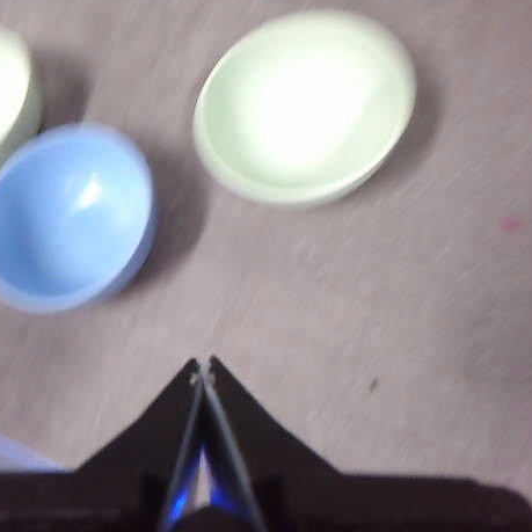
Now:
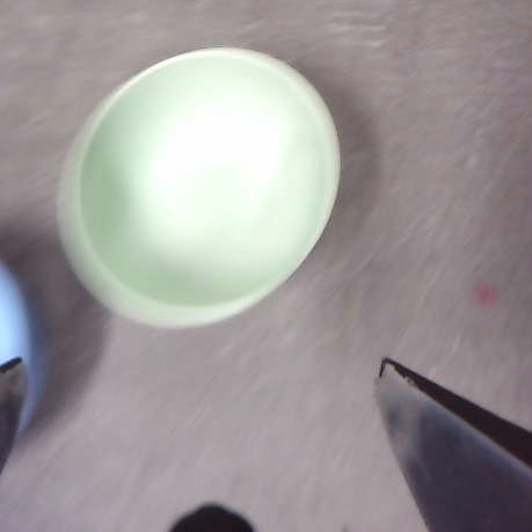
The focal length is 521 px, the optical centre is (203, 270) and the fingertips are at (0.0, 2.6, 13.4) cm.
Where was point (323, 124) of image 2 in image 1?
[399, 77]
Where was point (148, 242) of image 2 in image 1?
[252, 154]
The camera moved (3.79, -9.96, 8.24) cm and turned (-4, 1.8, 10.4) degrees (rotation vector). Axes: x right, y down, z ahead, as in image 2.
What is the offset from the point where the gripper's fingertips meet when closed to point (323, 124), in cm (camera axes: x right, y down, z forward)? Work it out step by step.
In image 1: (399, 77)
Lens distortion: small
With the camera's turn undone = (399, 77) rotated by (4, -1.8, -10.4) degrees = (344, 5)
Shift in y = 5 - 124 = -119 px
Pixels from centre = 5 - 270 = -265 px
Depth = (focal length * move down - pixels from centre * move ahead) / shift = (521 * (-9.96) - (-265) * 8.24) / (-119) = (-5189.16 - (-2183.6)) / (-119) = -3005.56 / (-119) = 25.3 cm
Right of the camera = (x - centre x) * depth / focal length = (323 - 203) * 25.3 / 521 = 5.8 cm
Down from the camera = (y - centre y) * depth / focal length = (124 - 270) * 25.3 / 521 = -7.1 cm
From the fingertips = (right, down, depth) - fingertips = (5.8, -7.1, 25.3) - (0.0, 2.6, 13.4) = (5.8, -9.7, 11.9) cm
Between the fingers? no
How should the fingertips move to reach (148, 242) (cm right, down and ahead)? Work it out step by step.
In image 1: (252, 154)
Lens distortion: small
With the camera's turn undone = (252, 154) rotated by (4, -1.8, -10.4) degrees = (211, 110)
Shift in y = 110 - 242 = -132 px
Pixels from centre = 110 - 270 = -160 px
Depth = (focal length * move down - pixels from centre * move ahead) / shift = (521 * (-9.96) - (-160) * 8.24) / (-132) = (-5189.16 - (-1318.4)) / (-132) = -3870.76 / (-132) = 29.3 cm
Right of the camera = (x - centre x) * depth / focal length = (148 - 203) * 29.3 / 521 = -3.1 cm
Down from the camera = (y - centre y) * depth / focal length = (242 - 270) * 29.3 / 521 = -1.6 cm
From the fingertips = (right, down, depth) - fingertips = (-3.1, -1.6, 29.3) - (0.0, 2.6, 13.4) = (-3.1, -4.2, 15.9) cm
Between the fingers? no
